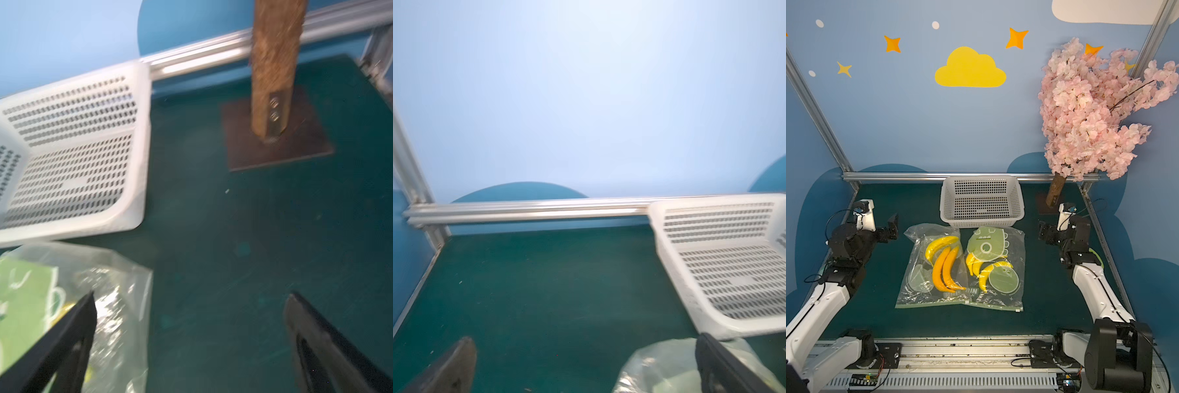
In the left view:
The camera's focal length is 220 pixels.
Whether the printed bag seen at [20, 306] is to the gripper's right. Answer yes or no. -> No.
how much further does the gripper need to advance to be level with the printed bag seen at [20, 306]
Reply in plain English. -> Along the tool axis, the printed bag seen at [20, 306] sits beyond the tool tip by 0.082 m.
